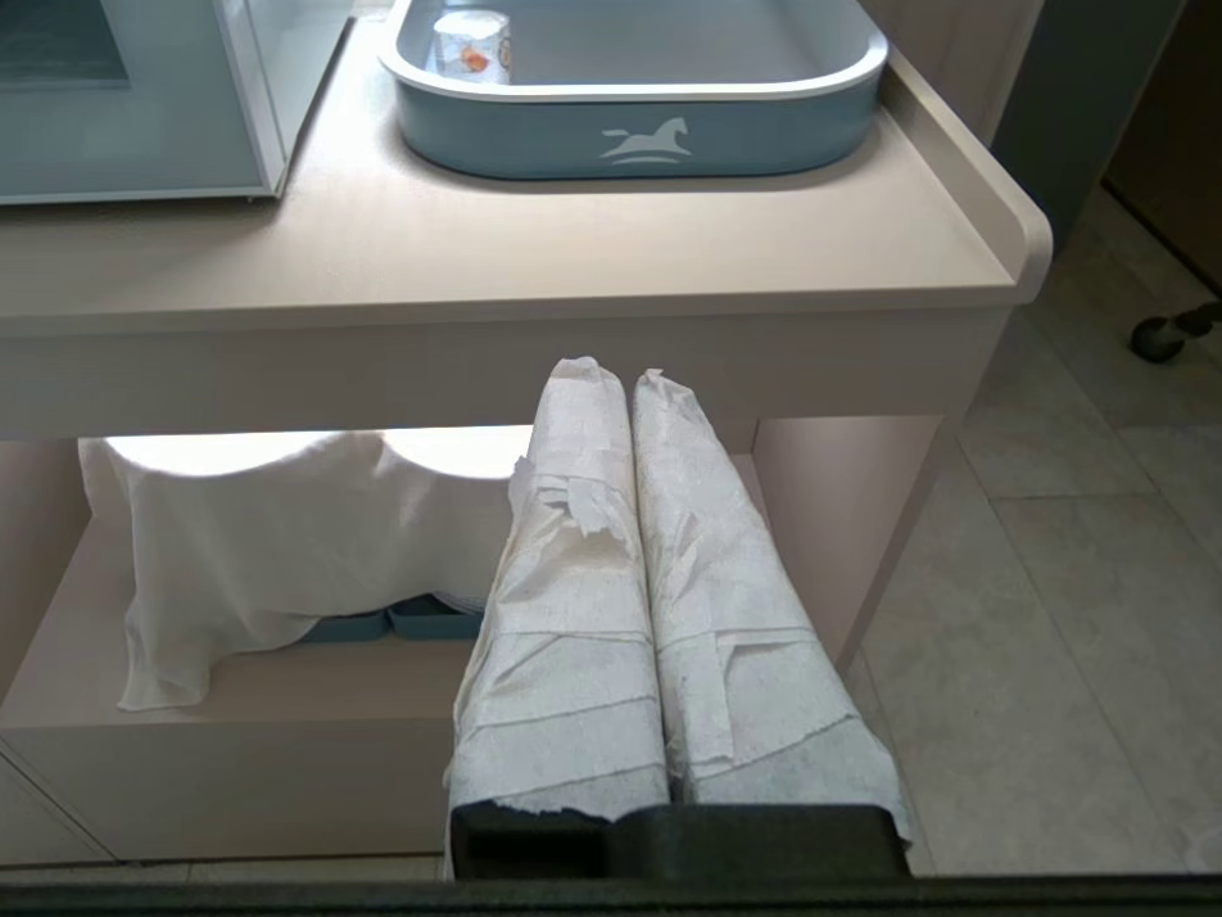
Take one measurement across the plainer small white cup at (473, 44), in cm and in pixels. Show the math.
True size ≈ 5.2 cm
Edges: (432, 41), (509, 48)
Size in pixels = √((509 - 432)² + (48 - 41)²) = 77 px
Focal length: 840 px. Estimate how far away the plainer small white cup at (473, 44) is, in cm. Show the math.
Distance = focal length × true size / size in pixels = 840 × 5.2 / 77 = 56.7 cm
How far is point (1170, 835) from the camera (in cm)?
109.7
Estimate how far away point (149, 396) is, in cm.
49.0
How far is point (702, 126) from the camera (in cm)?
51.1
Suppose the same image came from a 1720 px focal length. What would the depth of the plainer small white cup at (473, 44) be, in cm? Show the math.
Distance = focal length × true size / size in pixels = 1720 × 5.2 / 77 = 116.2 cm
